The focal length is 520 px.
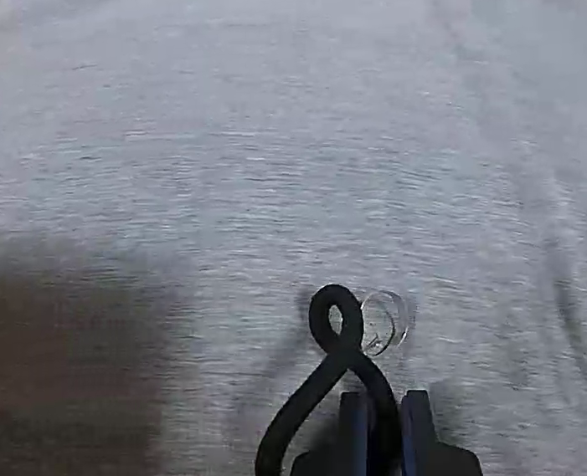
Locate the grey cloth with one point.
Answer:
(209, 136)

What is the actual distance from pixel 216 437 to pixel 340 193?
0.092 m

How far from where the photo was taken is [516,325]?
0.474 feet

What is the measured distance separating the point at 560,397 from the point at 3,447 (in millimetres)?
154

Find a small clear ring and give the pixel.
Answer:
(387, 322)

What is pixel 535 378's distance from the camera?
0.133 metres

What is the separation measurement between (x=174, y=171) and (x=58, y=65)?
102mm

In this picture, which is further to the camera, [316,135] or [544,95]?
[544,95]

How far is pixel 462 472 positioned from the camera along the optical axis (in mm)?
84

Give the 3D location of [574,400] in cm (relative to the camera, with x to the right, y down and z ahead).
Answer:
(8.1, 4.7, 12.8)

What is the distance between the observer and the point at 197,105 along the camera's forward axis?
0.667 ft

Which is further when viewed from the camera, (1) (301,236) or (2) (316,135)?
(2) (316,135)

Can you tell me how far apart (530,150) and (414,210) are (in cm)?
7.5

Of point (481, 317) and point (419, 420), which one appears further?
point (481, 317)

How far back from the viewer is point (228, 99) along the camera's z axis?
0.681 feet

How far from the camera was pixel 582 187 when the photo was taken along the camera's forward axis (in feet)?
0.633

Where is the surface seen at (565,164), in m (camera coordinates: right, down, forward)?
(0.119, -0.035, 0.204)

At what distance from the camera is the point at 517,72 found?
262 millimetres

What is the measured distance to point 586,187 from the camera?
193 mm
